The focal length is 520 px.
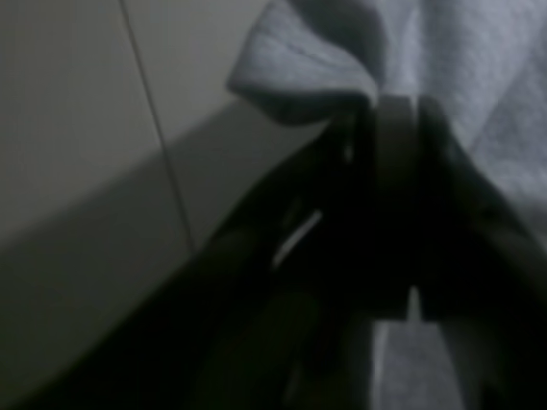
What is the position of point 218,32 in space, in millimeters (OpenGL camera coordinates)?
(-17, 57, -176)

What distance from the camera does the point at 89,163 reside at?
0.174 m

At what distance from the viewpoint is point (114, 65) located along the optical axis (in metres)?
0.176

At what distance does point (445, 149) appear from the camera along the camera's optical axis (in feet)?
0.291

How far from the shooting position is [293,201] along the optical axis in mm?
81

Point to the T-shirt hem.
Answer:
(327, 39)

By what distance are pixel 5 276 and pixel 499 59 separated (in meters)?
0.165

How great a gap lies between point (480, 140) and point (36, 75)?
0.143 m

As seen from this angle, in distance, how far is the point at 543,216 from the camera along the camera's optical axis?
0.538ft

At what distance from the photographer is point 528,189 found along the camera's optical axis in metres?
0.165

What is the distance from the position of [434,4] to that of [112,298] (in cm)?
13.4

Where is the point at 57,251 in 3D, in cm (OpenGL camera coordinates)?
(-6.2, -1.3, -17.3)

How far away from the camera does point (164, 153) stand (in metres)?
0.173

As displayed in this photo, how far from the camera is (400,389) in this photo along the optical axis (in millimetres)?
158

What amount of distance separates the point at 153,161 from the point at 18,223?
1.63 inches
